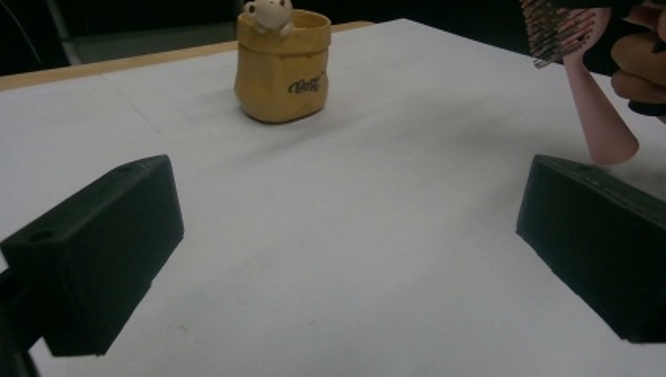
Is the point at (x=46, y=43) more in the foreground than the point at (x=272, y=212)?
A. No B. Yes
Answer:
A. No
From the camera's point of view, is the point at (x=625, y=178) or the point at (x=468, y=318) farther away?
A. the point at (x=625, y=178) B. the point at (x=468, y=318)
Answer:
A. the point at (x=625, y=178)
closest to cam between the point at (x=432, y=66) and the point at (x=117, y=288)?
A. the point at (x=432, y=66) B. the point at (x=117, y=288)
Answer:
B. the point at (x=117, y=288)
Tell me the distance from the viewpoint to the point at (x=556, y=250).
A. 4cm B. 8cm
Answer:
B. 8cm
